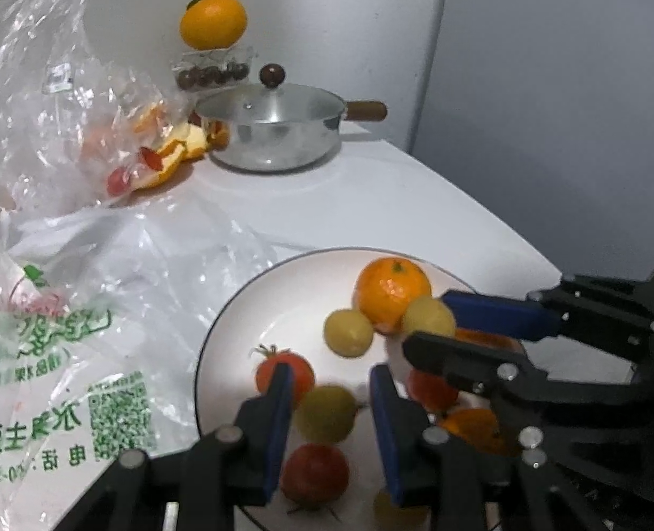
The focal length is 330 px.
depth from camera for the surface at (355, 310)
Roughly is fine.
17 centimeters

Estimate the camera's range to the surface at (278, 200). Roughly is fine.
30 centimeters

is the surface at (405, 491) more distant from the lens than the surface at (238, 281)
no

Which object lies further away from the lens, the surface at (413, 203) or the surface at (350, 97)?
the surface at (350, 97)

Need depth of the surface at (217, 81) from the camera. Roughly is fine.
40 centimeters

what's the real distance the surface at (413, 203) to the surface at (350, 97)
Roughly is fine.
48 centimeters

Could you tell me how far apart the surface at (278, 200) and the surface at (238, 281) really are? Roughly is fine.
12 centimeters

